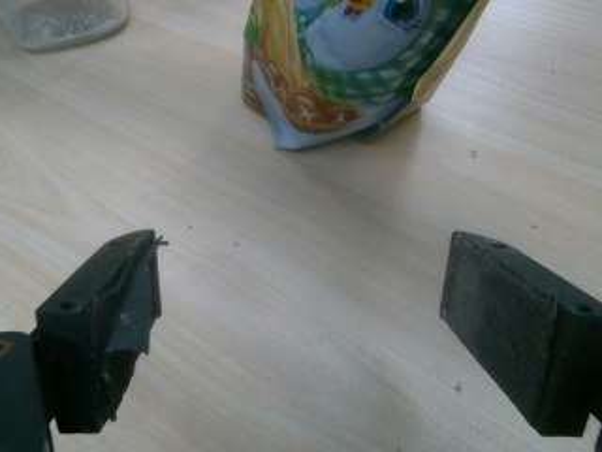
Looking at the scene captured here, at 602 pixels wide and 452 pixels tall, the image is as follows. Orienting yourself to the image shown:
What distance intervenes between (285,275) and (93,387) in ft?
0.305

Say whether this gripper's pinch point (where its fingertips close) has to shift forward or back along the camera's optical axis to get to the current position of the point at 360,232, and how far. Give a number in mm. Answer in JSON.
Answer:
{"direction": "forward", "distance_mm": 49}

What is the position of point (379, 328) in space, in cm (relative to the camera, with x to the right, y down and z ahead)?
(2.6, 3.4, 14.0)

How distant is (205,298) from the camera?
144mm

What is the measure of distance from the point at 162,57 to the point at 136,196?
0.100m

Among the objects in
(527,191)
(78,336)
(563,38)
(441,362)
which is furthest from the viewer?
(563,38)

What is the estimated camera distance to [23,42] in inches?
8.96

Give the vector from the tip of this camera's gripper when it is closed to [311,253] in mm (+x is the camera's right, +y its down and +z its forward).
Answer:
(5, 4, 43)

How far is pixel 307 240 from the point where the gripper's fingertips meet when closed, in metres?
0.046

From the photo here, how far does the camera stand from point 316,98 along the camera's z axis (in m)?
0.154

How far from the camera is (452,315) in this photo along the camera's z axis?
99mm

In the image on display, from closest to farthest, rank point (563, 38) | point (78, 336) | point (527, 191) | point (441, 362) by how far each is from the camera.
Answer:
point (78, 336)
point (441, 362)
point (527, 191)
point (563, 38)

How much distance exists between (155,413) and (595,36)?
0.945 ft

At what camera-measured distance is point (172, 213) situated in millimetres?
164

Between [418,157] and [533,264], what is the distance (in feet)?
0.355

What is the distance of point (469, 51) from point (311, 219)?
5.67 inches

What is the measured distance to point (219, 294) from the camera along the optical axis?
14.5 centimetres

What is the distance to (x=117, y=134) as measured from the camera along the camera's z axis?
0.189 meters

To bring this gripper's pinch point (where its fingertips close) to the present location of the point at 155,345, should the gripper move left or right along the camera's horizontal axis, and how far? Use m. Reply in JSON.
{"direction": "left", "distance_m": 0.047}

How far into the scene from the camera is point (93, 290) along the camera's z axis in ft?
0.213

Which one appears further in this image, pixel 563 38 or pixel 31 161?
pixel 563 38

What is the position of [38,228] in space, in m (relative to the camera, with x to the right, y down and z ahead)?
(-0.108, 0.001, 0.159)

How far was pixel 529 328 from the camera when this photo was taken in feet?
0.247

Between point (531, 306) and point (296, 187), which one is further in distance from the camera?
point (296, 187)

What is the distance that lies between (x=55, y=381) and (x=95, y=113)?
0.567 feet

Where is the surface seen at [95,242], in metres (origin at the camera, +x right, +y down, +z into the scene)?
(-0.082, 0.006, 0.156)

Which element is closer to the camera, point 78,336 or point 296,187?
point 78,336
